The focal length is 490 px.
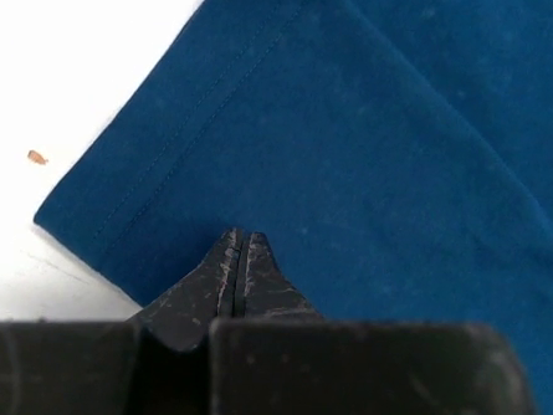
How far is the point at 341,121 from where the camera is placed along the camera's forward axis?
0.543 ft

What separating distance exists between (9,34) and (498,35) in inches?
6.56

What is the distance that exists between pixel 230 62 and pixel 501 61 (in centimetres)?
9.4

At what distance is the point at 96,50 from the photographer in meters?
0.16

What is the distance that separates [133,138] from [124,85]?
0.02 m

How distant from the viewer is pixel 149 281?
0.16m

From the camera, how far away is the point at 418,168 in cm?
16.7

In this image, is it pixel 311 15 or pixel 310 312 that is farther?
pixel 311 15

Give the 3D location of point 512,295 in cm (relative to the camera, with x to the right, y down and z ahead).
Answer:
(8.3, 3.1, 17.4)

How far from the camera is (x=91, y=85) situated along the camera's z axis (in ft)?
0.52

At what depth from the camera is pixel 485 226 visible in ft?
0.56

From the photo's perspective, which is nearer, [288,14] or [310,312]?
[310,312]

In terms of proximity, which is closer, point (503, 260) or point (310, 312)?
point (310, 312)

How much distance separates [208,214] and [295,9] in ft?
0.25

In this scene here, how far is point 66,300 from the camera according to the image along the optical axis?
0.16 metres

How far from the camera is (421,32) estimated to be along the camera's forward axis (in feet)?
0.54

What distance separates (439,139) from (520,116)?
3.0 cm

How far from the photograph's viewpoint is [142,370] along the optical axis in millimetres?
43

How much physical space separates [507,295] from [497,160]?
0.05m

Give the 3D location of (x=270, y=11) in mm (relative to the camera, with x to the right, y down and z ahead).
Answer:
(-2, -66, 162)

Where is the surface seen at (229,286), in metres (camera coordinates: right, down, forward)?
(-0.010, 0.016, 0.101)
